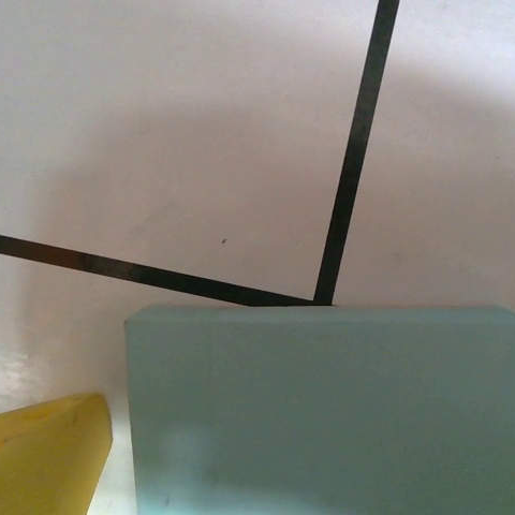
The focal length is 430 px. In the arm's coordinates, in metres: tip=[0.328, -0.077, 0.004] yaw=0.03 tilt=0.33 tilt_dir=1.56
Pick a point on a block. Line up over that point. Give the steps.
Block: pixel (332, 408)
Going straight down, the gripper lands at: (309, 414)
Offset right in the picture ≈ 0.004 m
Offset up in the picture ≈ 0.010 m
Picture right, in the arm's axes = (cos(yaw), sin(yaw)) = (cos(0.03), sin(0.03)) = (1.000, 0.030)
Picture up, in the arm's axes = (-sin(yaw), cos(yaw)) = (-0.030, 1.000)
Move = offset right · picture right + offset up · picture up = 0.004 · (1.000, 0.030) + 0.010 · (-0.030, 1.000) = (0.004, 0.010) m
Target = tip + move = (0.328, -0.077) + (0.004, 0.010) = (0.332, -0.067) m
Length of the move = √(0.004² + 0.010²) = 0.011 m
Lined up to begin with (within 0.02 m)? 0.011 < 0.02, so yes
